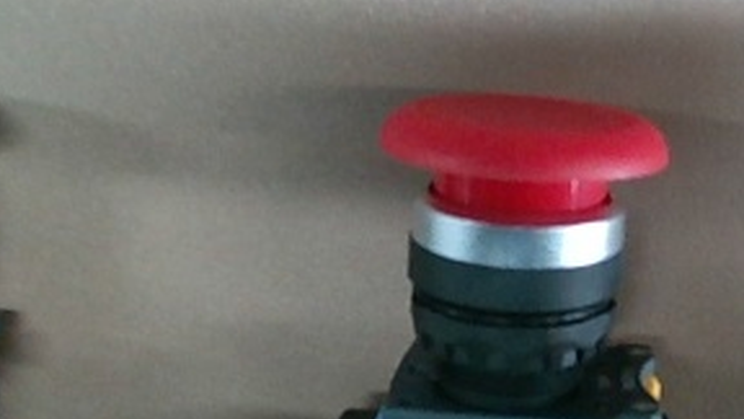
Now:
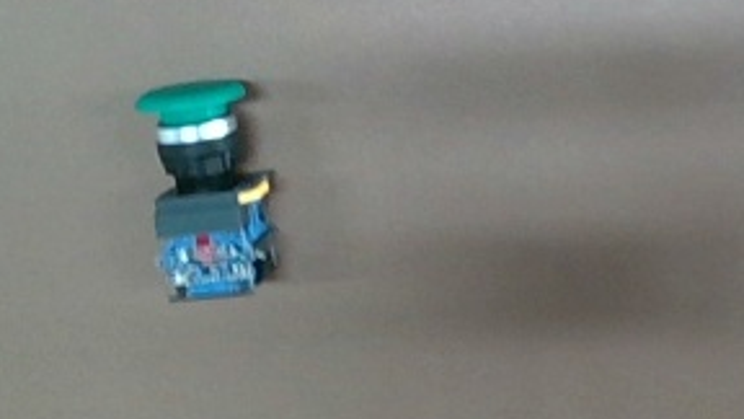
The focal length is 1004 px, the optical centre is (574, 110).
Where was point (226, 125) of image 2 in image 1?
out of view
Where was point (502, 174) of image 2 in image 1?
hidden
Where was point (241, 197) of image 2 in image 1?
out of view
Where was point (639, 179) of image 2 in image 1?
out of view
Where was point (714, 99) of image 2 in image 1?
out of view
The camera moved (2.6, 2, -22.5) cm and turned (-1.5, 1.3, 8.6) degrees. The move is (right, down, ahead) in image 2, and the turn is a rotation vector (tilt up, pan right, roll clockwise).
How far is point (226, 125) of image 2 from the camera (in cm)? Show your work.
Same point in image 1: out of view, so can't triangulate
Estimated depth ≈ 36.5 cm
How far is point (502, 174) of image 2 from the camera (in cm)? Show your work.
Same point in image 1: hidden, so can't triangulate
Estimated depth ≈ 38.8 cm
